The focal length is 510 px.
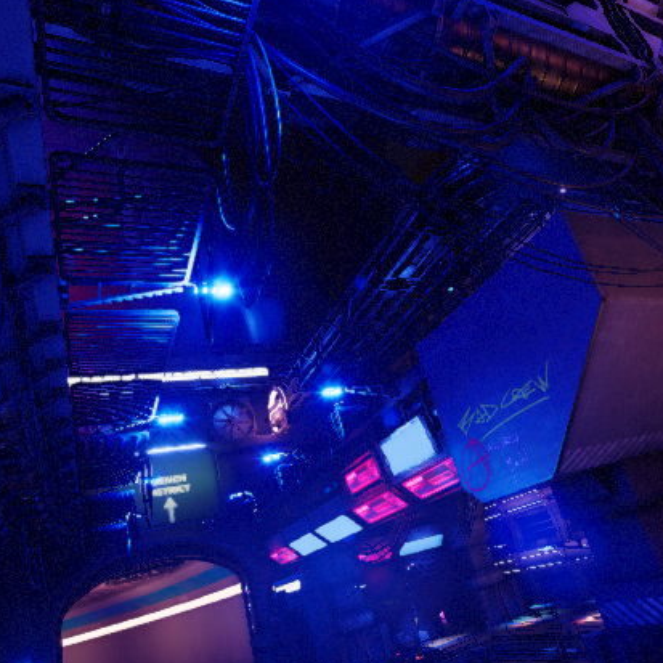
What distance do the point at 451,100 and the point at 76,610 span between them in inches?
2543

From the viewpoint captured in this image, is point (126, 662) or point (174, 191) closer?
point (174, 191)

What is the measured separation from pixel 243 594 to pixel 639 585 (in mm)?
32765

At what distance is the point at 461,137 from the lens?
27.1 feet

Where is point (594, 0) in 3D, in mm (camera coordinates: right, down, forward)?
(5557, -6834, 11409)

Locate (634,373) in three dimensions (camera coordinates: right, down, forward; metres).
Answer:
(8.41, 1.21, 13.77)

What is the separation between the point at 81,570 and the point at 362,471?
2195cm

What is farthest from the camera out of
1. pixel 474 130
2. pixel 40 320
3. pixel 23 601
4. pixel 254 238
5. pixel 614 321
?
pixel 254 238

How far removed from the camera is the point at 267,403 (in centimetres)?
4669

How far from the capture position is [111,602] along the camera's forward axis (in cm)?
5331

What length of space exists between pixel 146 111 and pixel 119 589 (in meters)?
50.4

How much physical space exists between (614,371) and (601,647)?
8.68m

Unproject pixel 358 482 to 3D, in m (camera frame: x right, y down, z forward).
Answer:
(1.30, 7.05, 22.99)

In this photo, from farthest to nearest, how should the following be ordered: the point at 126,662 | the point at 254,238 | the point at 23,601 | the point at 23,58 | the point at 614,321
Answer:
the point at 254,238 > the point at 126,662 > the point at 23,601 > the point at 614,321 > the point at 23,58

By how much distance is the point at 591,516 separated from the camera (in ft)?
51.1

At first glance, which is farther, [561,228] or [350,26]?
[561,228]

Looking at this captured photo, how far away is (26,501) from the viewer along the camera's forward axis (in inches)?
656

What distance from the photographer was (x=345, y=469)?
23654 mm

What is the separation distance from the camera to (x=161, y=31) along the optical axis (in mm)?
6373

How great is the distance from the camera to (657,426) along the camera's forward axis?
1508 cm

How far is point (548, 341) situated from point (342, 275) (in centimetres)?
5257

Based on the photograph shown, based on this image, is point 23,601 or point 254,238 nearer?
point 23,601

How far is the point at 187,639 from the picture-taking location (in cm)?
4875
